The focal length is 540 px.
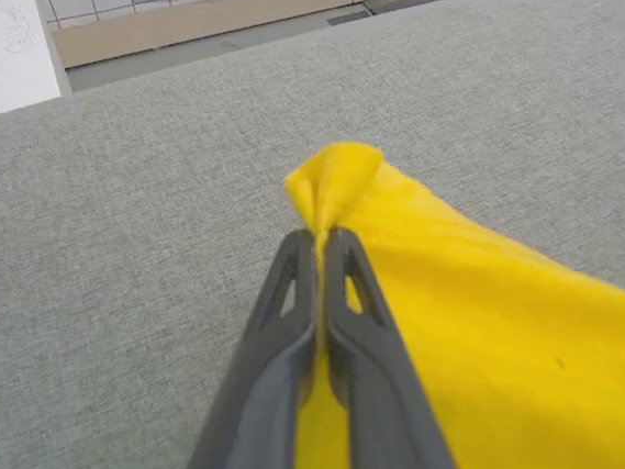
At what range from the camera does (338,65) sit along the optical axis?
9.36 inches

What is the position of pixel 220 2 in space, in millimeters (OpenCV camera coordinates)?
(-131, -331, 744)

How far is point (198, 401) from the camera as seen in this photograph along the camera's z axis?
0.489ft

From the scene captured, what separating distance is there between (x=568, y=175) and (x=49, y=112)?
8.16 inches

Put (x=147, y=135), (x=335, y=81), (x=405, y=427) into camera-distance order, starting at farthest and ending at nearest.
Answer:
(x=335, y=81) > (x=147, y=135) > (x=405, y=427)

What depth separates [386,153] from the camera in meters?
0.206

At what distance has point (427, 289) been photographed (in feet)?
0.525

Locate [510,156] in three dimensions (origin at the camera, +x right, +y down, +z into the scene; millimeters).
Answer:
(77, -30, 208)

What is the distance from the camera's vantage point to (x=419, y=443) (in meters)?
0.064

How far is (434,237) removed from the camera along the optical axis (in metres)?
0.161

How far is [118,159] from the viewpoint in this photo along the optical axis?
200 millimetres

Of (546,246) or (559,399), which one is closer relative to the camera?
(559,399)

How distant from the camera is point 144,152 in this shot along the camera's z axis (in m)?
0.203

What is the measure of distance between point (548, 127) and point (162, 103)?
6.28 inches

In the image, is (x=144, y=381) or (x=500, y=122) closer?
(x=144, y=381)

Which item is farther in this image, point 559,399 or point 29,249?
point 29,249

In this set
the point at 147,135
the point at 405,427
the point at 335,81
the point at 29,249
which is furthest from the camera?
the point at 335,81

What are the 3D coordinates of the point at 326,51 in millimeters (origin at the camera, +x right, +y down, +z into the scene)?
(7, -85, 244)

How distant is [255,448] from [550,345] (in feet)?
0.406

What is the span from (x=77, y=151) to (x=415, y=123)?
0.134m

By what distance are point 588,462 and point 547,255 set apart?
66 millimetres

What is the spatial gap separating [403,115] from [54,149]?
0.139 m

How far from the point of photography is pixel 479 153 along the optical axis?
0.683ft
